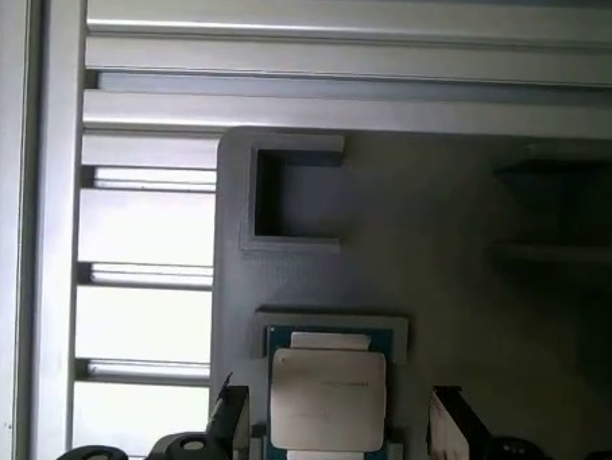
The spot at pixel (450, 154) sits 21.0 centimetres from the camera.
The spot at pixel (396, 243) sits 20.9 centimetres from the camera.
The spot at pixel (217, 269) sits 20.9 centimetres from the camera.
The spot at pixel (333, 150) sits 17.2 centimetres from the camera.
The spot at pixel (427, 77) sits 21.6 centimetres from the camera.
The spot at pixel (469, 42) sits 21.7 centimetres from the camera.
